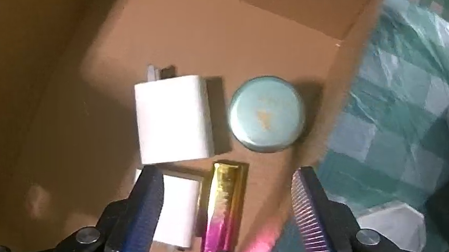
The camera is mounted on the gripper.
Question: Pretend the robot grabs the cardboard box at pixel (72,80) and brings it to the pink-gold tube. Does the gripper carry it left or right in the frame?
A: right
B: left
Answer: A

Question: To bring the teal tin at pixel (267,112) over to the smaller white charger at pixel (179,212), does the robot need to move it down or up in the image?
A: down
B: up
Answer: A

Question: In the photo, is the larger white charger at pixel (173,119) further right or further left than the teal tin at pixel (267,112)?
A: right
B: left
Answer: B

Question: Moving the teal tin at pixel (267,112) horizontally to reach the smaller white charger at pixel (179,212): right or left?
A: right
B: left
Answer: B

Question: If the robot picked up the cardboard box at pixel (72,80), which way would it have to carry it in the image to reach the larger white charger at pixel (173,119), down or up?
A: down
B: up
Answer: A

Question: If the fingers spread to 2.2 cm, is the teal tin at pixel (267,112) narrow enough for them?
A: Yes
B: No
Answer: B

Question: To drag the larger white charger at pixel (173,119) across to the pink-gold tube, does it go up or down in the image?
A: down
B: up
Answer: A

